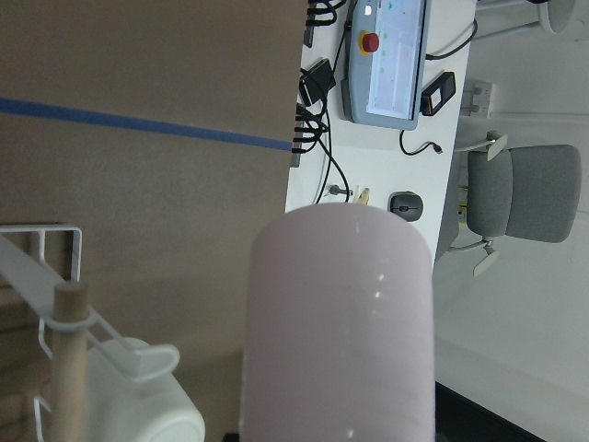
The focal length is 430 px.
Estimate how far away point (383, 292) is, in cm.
13.6
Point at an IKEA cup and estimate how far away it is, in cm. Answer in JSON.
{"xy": [338, 323], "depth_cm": 13.1}
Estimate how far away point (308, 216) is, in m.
0.150
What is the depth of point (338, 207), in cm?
14.9
